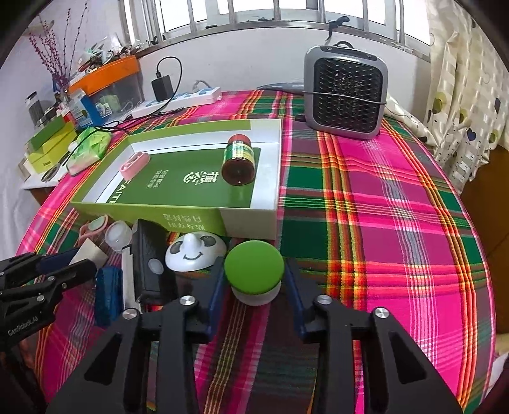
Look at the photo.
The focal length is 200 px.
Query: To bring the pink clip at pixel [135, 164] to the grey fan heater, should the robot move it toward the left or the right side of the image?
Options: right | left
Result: right
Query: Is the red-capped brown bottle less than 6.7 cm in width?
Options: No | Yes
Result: Yes
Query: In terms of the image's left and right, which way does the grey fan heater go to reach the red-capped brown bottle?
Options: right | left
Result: left
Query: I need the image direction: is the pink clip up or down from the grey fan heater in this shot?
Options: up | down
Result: down
